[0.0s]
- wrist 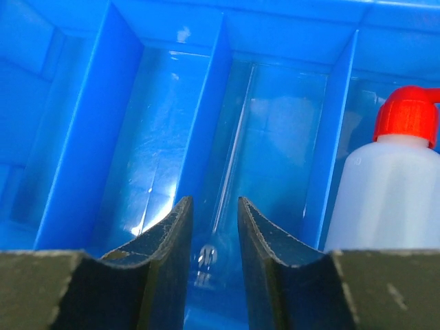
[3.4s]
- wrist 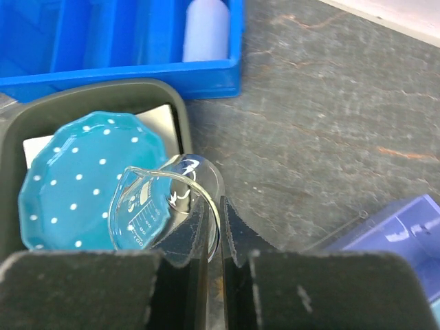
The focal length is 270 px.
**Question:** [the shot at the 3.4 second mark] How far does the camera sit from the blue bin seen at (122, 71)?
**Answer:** The depth is 31.8 cm.

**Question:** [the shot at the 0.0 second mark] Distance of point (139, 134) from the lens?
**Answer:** Its depth is about 22.9 cm.

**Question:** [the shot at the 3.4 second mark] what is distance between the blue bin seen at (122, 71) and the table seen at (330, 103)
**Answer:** Estimated: 26.9 cm.

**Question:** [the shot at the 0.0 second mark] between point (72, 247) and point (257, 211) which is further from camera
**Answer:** Point (72, 247) is deeper.

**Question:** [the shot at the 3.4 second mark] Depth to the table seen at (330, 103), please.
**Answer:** About 36.0 cm.

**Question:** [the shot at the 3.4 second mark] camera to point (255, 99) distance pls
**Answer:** 37.7 cm, roughly.

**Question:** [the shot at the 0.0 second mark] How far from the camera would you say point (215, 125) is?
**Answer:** That's 21.2 cm.

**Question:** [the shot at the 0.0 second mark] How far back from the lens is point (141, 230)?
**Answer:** Around 21.7 cm.

